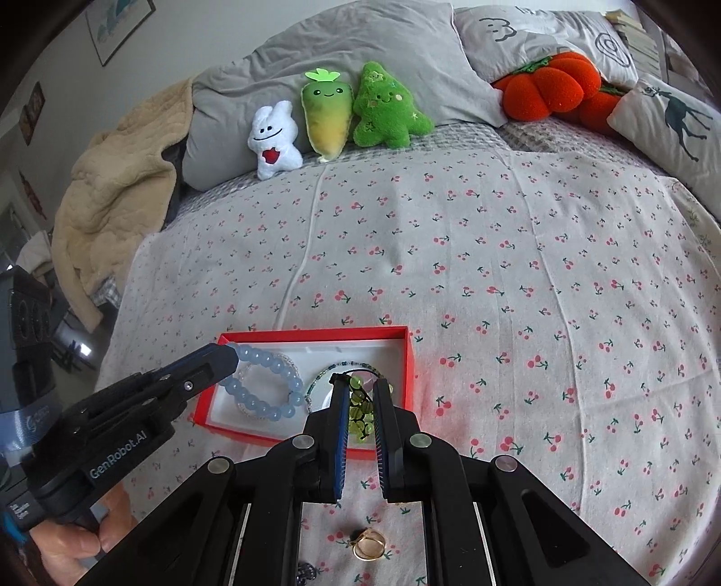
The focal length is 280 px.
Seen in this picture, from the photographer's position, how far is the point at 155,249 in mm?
531

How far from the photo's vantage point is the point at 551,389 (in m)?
0.19

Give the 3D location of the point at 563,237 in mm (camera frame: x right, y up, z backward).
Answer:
(248, 98, -266)

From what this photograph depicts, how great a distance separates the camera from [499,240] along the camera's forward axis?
11.49 inches

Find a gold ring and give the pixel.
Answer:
[370,543]

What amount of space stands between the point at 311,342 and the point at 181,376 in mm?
121

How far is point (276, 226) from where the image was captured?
15.62 inches

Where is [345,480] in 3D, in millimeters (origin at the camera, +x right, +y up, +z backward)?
(-13, -130, -195)

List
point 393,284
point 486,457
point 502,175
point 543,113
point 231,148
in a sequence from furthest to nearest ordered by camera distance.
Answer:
point 231,148, point 543,113, point 502,175, point 393,284, point 486,457

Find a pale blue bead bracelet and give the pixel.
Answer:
[262, 388]

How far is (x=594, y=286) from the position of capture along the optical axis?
0.726ft

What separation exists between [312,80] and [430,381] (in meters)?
0.63

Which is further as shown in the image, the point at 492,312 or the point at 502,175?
the point at 502,175

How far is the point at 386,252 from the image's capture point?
31.7cm

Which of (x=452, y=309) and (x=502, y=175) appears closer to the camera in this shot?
(x=452, y=309)

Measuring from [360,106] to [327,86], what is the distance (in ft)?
0.28

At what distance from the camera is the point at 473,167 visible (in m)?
0.34

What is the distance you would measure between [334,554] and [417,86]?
76.2cm

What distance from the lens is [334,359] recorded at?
0.737 ft
